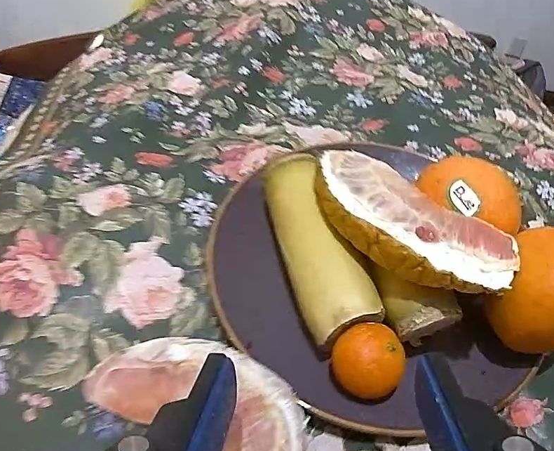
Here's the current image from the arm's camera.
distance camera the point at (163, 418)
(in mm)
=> 86 millimeters.
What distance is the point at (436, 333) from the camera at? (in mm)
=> 209 millimeters.
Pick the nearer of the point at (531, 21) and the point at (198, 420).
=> The point at (198, 420).
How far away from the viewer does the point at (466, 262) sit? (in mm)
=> 171 millimeters.
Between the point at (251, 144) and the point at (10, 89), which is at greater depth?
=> The point at (10, 89).
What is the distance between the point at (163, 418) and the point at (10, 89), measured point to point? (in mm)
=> 882 millimeters.
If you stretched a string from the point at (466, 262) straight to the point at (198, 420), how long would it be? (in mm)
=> 133 millimeters.
